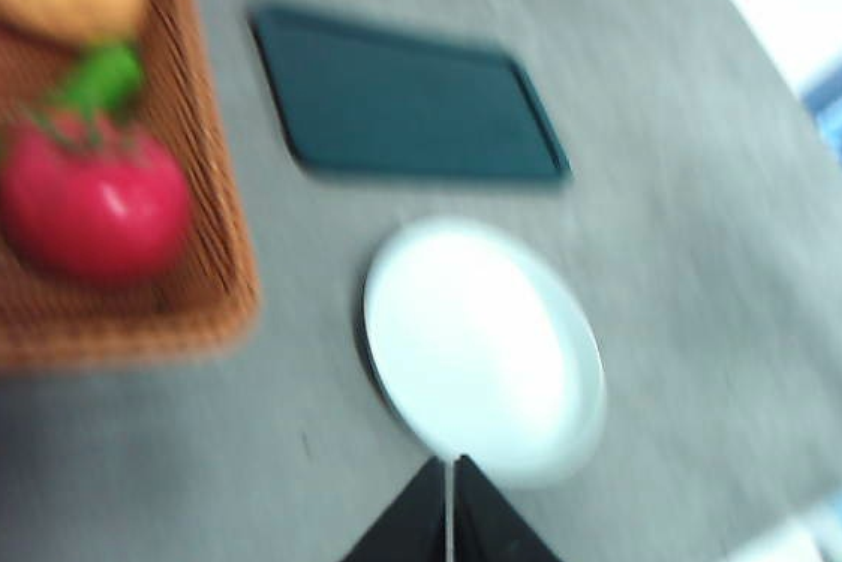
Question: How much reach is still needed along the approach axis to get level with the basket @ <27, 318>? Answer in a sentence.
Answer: Ignoring sideways offset, the basket @ <27, 318> is ahead of the fingertips along the tool axis by 19.5 centimeters.

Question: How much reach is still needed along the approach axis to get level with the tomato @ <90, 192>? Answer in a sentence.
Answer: Ignoring sideways offset, the tomato @ <90, 192> is ahead of the fingertips along the tool axis by 18.1 centimeters.

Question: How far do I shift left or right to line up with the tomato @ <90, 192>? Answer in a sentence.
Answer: The TCP must translate sideways to align with the tomato @ <90, 192>, by 15.2 centimeters left.

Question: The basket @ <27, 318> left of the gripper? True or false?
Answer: True

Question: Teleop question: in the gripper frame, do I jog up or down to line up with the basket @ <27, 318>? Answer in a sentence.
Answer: In the end effector's frame, the vertical direction toward the basket @ <27, 318> is down.

